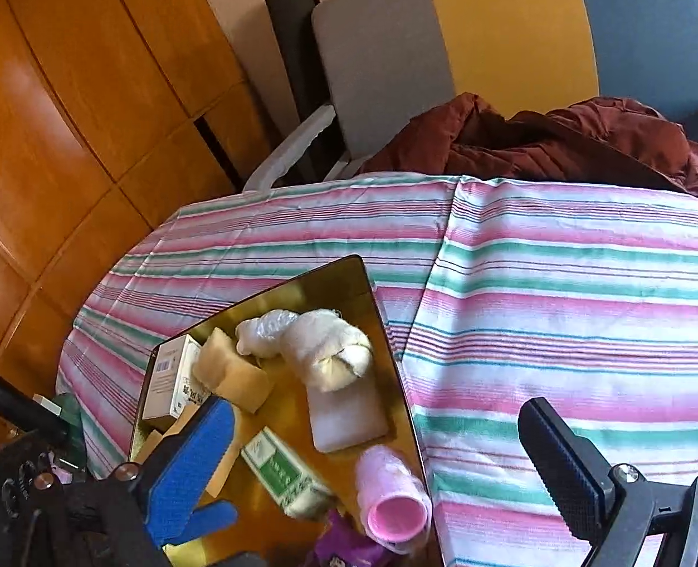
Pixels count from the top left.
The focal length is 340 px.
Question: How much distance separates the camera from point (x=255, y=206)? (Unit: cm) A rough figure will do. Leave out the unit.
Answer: 61

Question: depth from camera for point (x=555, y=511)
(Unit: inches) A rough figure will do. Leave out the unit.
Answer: 6

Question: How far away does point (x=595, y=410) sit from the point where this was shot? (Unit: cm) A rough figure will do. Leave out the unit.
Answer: 19

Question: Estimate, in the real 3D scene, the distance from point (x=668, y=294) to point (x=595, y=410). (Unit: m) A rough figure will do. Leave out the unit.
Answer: 0.14

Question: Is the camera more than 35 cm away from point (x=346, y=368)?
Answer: nope

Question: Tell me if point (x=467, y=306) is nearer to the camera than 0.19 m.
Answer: nope

